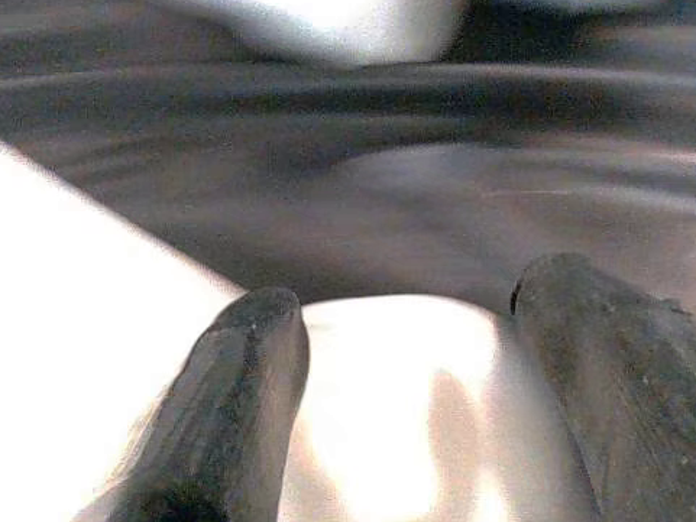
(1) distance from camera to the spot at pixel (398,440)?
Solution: ~10 centimetres
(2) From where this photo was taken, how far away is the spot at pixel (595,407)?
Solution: ~7 centimetres
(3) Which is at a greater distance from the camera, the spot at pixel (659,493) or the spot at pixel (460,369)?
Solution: the spot at pixel (460,369)
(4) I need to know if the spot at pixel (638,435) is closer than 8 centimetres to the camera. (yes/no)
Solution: yes
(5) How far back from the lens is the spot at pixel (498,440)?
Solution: ~10 centimetres
